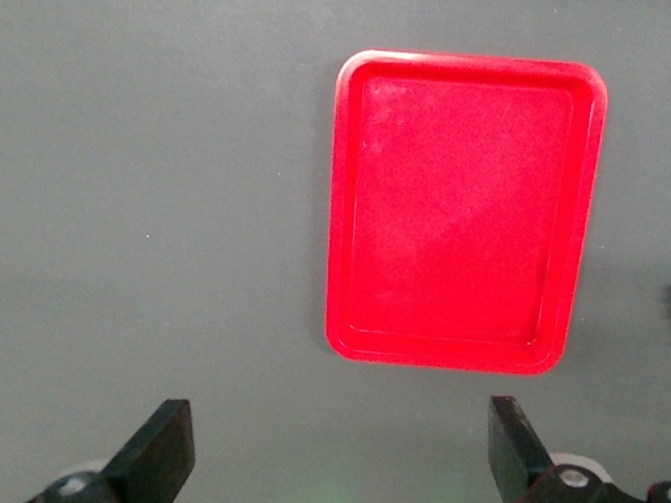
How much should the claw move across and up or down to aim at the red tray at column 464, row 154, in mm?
right 105 millimetres / up 118 millimetres

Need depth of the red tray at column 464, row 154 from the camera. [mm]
about 533 millimetres

